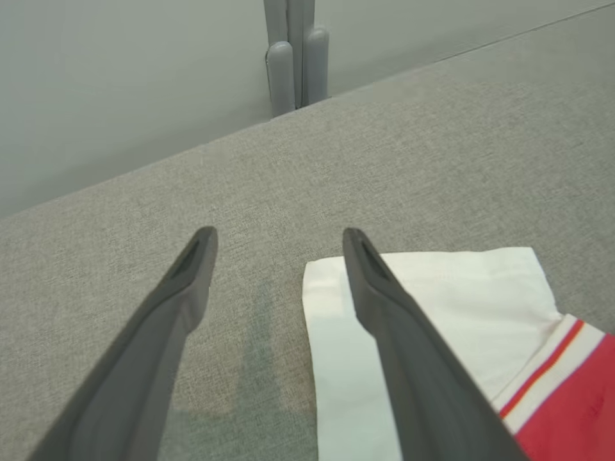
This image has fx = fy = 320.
Where in the image do you see a grey post, and how far from the camera (in centimetres)? 295,57, 49.2 cm
